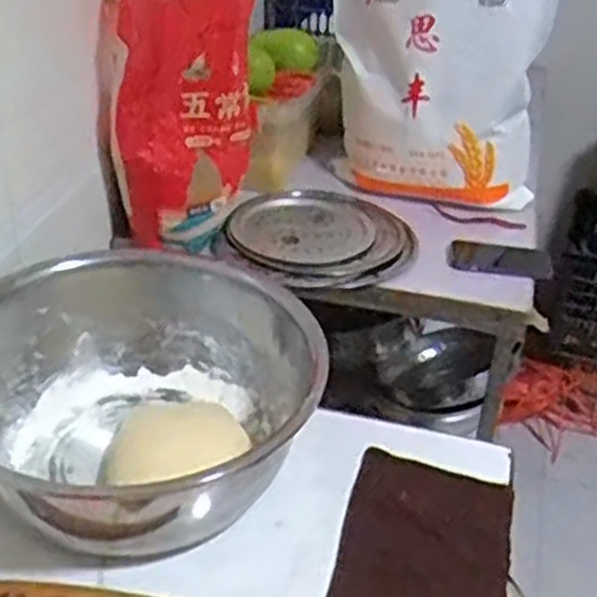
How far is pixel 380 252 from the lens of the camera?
1.336m

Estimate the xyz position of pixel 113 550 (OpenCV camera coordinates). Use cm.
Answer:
(-17.3, 23.7, 84.4)

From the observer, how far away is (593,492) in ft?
6.645

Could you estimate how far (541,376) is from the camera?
84.70 inches

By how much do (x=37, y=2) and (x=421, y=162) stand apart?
61.8 cm

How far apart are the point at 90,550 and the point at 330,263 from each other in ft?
1.940

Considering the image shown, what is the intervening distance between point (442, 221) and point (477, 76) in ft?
0.766

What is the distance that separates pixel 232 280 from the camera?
1.052 m

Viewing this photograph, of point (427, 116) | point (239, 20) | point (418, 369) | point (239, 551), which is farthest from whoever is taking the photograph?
point (418, 369)

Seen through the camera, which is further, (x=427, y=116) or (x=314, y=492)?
(x=427, y=116)

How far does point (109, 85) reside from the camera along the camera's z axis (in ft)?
3.896

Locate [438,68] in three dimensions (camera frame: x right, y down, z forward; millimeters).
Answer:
(218, -358, 1371)

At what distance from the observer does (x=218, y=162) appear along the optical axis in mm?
1262

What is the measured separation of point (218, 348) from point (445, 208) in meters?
0.548

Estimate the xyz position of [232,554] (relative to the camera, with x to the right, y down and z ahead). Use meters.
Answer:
(-0.067, 0.260, 0.904)

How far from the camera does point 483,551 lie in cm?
93.3

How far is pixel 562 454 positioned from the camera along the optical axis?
2.089 metres

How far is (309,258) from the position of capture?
4.242 feet

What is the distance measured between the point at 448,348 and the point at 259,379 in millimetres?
670

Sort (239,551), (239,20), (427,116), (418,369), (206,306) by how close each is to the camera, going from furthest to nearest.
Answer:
(418,369)
(427,116)
(239,20)
(206,306)
(239,551)

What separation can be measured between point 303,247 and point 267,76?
31.6 centimetres

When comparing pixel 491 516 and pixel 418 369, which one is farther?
pixel 418 369

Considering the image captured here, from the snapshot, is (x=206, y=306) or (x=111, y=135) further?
(x=111, y=135)
